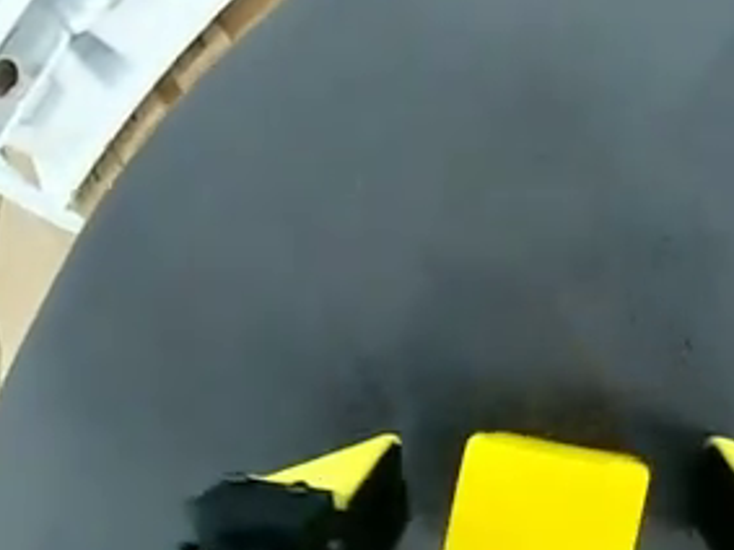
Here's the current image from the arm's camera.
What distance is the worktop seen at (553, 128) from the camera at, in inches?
5.0
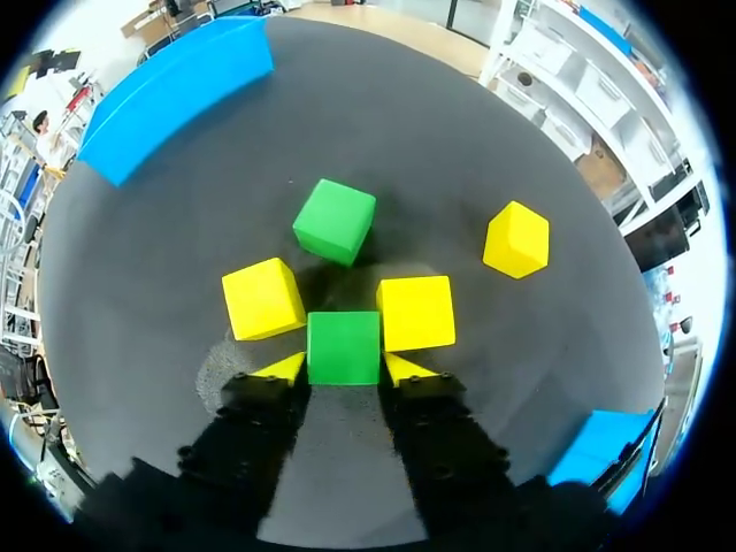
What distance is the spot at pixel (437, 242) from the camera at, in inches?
5.1
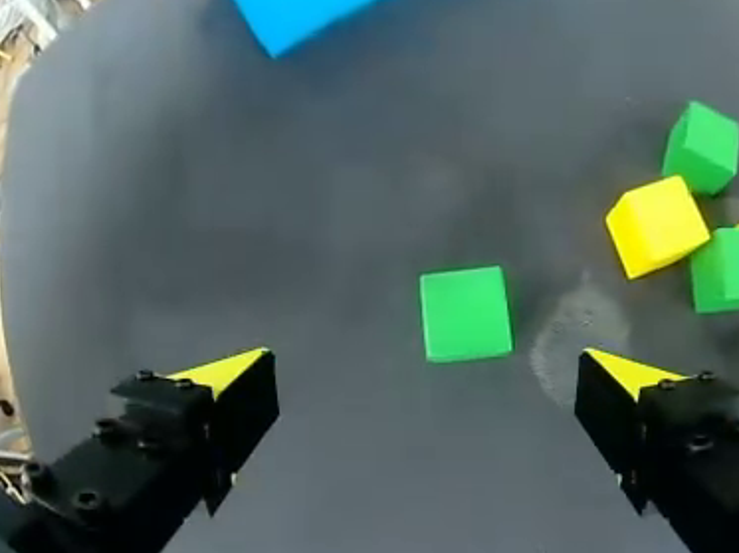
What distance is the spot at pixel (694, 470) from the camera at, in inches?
1.9
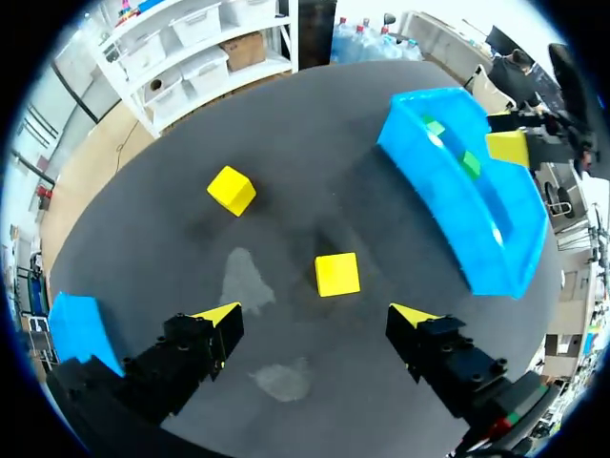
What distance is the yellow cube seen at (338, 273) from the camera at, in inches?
5.8
